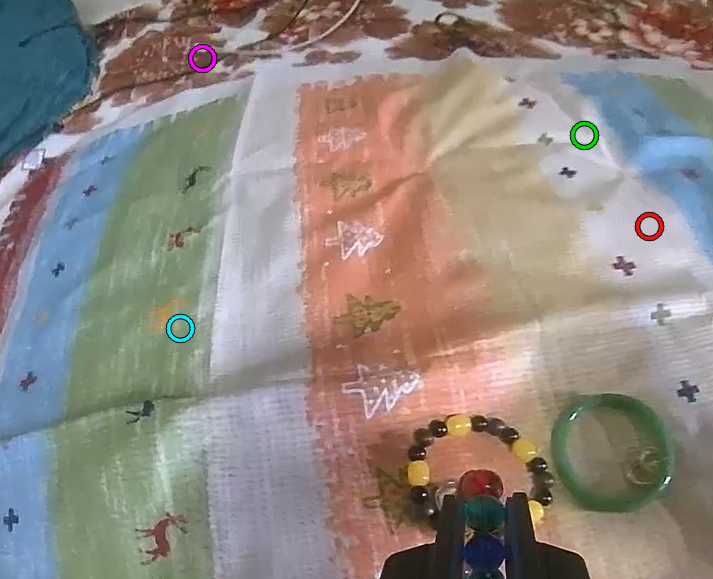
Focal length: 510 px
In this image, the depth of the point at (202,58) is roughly 0.65 metres.
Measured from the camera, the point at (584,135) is 0.45 metres away.
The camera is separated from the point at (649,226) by 0.36 metres.
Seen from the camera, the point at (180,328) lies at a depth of 0.34 metres.
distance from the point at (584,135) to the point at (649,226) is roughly 0.14 metres
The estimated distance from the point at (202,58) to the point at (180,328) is 0.48 metres.
